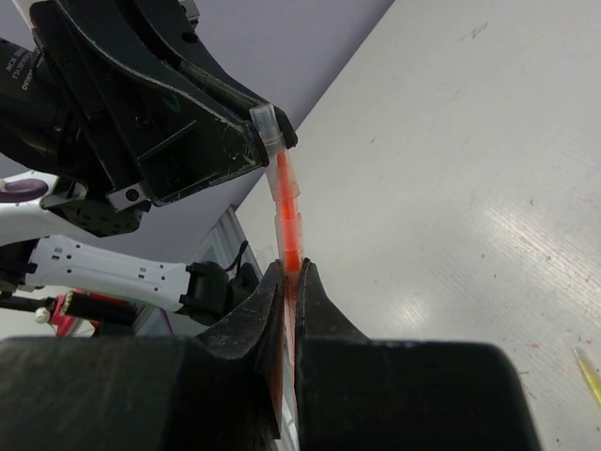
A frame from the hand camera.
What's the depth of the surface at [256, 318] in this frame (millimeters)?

87mm

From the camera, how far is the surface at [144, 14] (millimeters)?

163mm

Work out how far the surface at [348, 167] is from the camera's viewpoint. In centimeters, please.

62.7cm

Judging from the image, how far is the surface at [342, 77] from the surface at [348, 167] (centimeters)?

23.3cm

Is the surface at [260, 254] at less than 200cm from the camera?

yes

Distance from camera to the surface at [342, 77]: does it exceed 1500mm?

no

